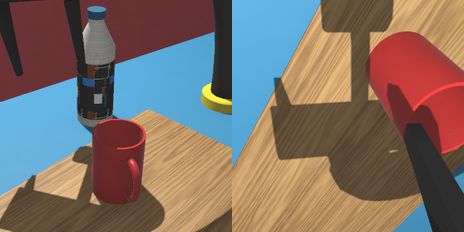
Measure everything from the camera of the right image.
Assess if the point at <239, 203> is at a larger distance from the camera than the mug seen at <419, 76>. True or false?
true
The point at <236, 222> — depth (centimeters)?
40.4 cm
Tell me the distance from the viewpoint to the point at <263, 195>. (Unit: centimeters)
38.4 cm
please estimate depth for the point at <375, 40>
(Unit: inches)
11.4 in
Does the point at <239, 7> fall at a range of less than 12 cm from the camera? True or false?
false
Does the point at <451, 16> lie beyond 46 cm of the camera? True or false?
false
